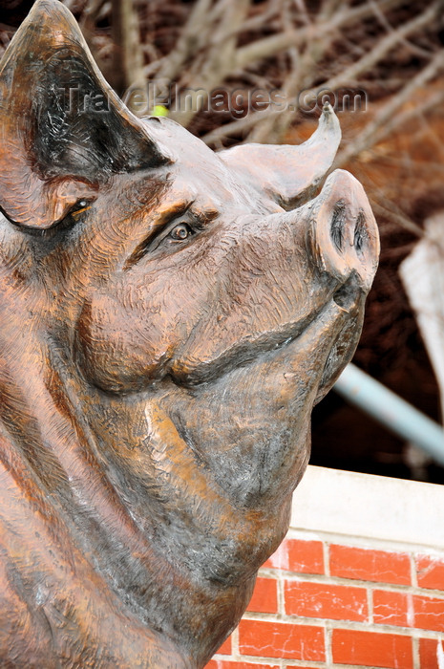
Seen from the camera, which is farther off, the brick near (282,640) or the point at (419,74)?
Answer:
My answer is the point at (419,74).
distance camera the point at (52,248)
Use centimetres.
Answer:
143.5 cm, roughly.
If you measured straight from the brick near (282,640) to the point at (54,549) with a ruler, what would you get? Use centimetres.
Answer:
Approximately 106.7 cm.
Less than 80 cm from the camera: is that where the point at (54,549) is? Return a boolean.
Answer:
false
